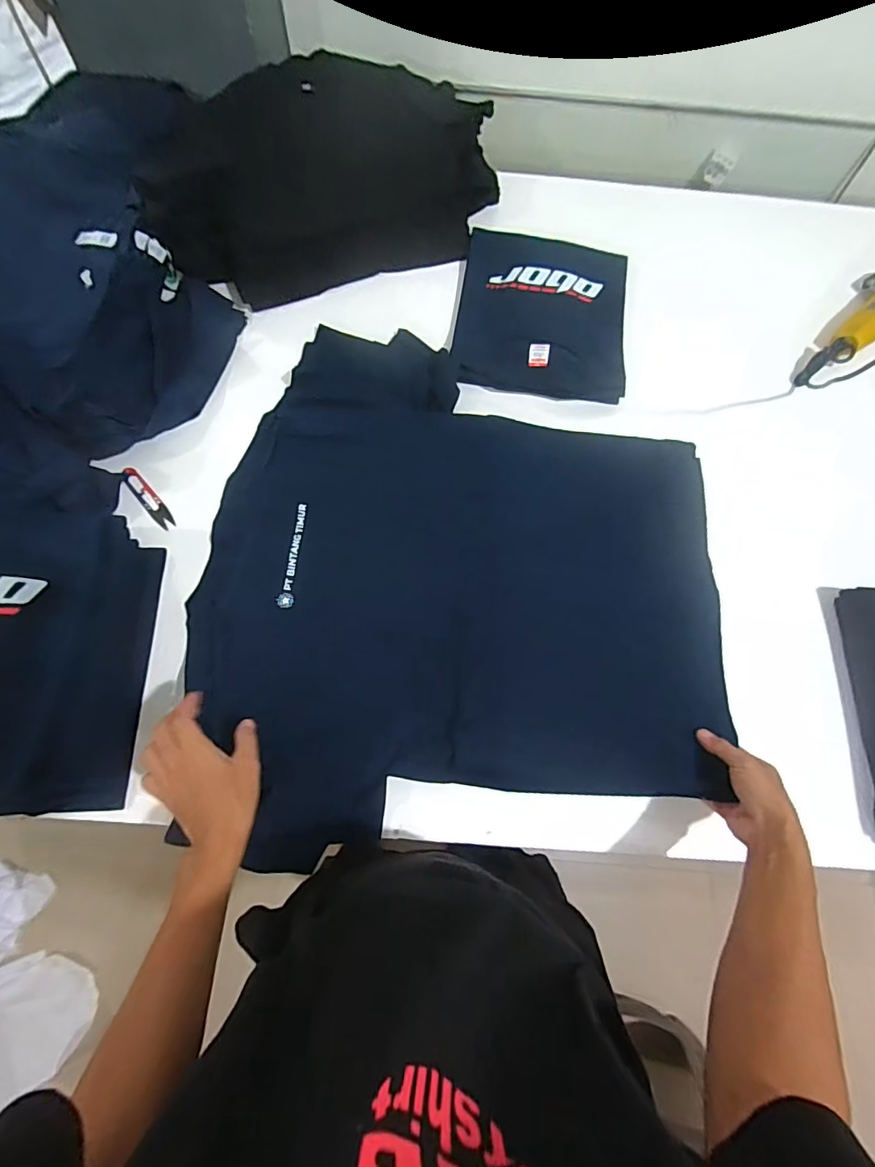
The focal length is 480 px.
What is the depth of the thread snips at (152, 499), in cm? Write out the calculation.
Edges: (125, 468), (171, 527)
Real size ≈ 11.0 cm
Size in pixels = √((171 − 125)² + (527 − 468)²) = 75 px
Distance from the camera = focal length × real size / size in pixels = 480 × 11.0 / 75 = 70.4 cm
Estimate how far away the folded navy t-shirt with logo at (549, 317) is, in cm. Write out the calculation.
Edges: (455, 319), (624, 319)
Real size ≈ 28.8 cm
Size in pixels = 624 − 455 = 169 px
Distance from the camera = focal length × real size / size in pixels = 480 × 28.8 / 169 = 81.8 cm
